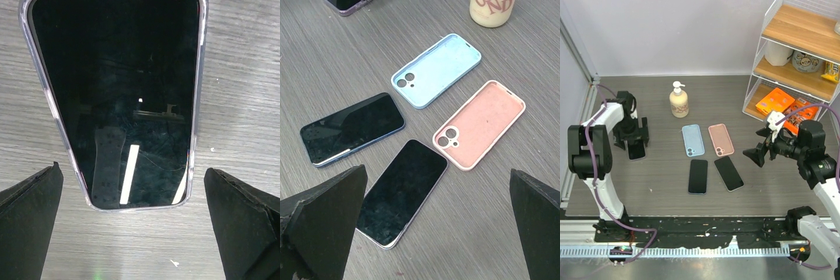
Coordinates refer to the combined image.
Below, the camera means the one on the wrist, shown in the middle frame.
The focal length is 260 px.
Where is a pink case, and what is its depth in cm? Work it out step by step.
Position in the image: (479, 124)
Opposite edges: (461, 107), (497, 141)
Apparent size = sqrt((497 - 461)**2 + (141 - 107)**2) = 50 px
Physical size ~ 7.8 cm
Depth = focal length * physical size / apparent size = 260 * 7.8 / 50 = 40.6 cm
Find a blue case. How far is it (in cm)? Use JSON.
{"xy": [436, 70], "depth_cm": 43.6}
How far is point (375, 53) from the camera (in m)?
0.450
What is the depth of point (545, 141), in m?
0.397
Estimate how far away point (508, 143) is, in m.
0.394
